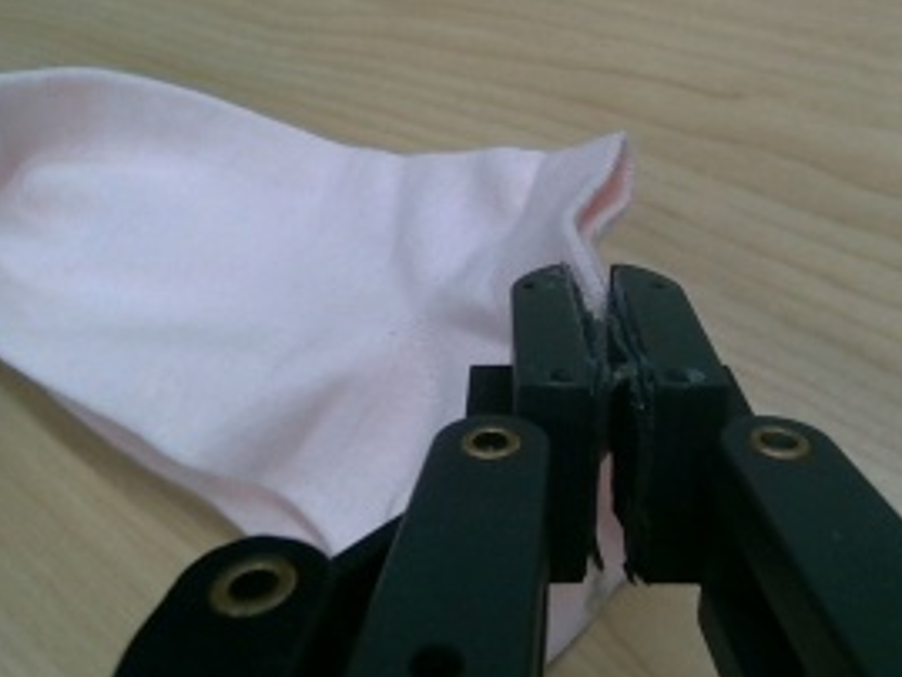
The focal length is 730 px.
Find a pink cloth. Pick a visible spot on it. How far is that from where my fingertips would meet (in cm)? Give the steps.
Where the fingertips would meet: pixel (589, 330), depth: about 11.2 cm
Pink cloth: pixel (233, 276), depth: about 17.0 cm
Forward = object depth - fingertip depth = 17.0 - 11.2 = 5.8 cm
Right of the fingertips: about -7.9 cm
Down from the fingertips: about -0.9 cm
Distance = sqrt(forward^2 + right^2 + down^2) = sqrt(5.8^2 + (-7.9)^2 + (-0.9)^2) = 9.8 cm
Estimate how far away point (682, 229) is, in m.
0.179
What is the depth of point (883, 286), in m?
0.160
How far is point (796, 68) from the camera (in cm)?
19.9
